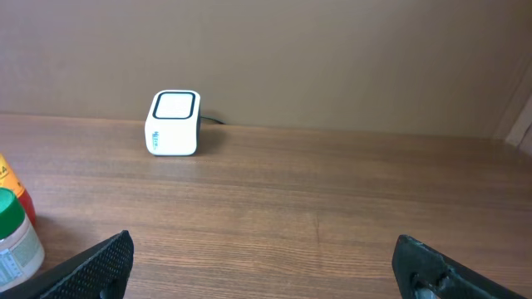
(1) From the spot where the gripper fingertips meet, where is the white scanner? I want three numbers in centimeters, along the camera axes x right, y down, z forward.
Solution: [-16.2, -8.4, 38.5]
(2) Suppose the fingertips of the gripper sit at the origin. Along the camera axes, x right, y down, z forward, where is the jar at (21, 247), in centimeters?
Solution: [-21.4, 5.3, 14.2]
